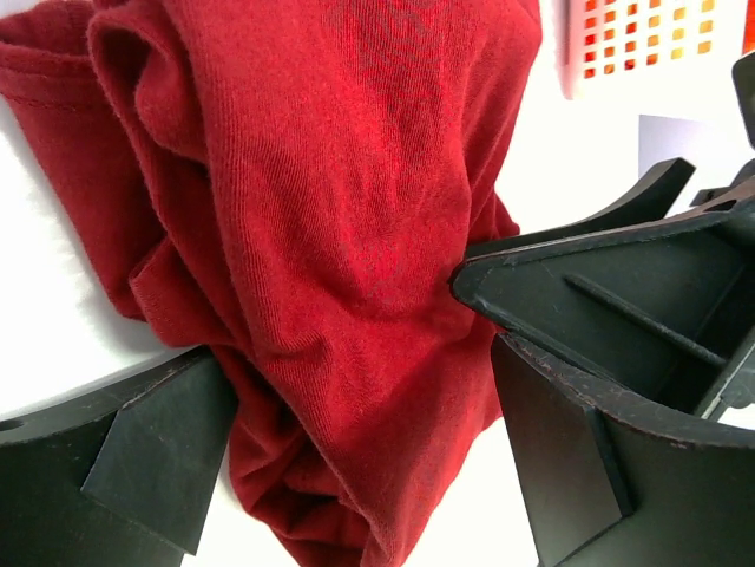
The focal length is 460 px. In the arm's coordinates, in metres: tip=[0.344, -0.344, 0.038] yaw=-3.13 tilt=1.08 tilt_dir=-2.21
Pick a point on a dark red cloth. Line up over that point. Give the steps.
Dark red cloth: at (271, 171)
Where the gripper would land: (362, 340)
Gap right in the image ≈ -0.051 m
Gap up in the image ≈ 0.047 m
Image right, in the arm's axes = (cos(yaw), sin(yaw)) = (cos(-3.13), sin(-3.13)) = (-1.000, -0.012)
Image up, in the arm's axes = (-sin(yaw), cos(yaw)) = (0.012, -1.000)
Move = gap right × image right + gap up × image up = -0.051 × (-1.000, -0.012) + 0.047 × (0.012, -1.000) = (0.052, -0.046) m
New position = tip + move = (0.344, -0.344) + (0.052, -0.046) = (0.396, -0.390) m
Length of the move = √(0.052² + (-0.046)²) = 0.069 m
Lined up before moving (within 0.02 m)? 0.069 ≥ 0.02, so no
